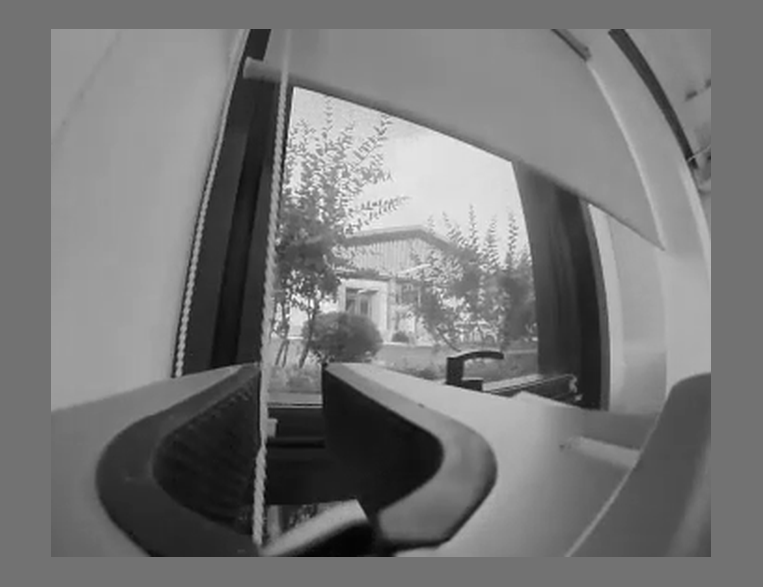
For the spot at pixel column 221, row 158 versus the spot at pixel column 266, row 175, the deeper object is the spot at pixel column 266, row 175.
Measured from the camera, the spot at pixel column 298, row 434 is 299 mm away.
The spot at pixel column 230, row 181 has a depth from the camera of 243 mm.
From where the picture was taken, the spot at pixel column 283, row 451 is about 286 mm away.
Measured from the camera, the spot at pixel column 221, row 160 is 235 mm away.
